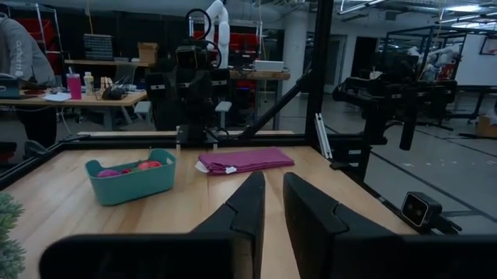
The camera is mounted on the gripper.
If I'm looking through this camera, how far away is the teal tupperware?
43.0 cm
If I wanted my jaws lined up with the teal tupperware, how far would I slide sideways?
23.8 cm to the left
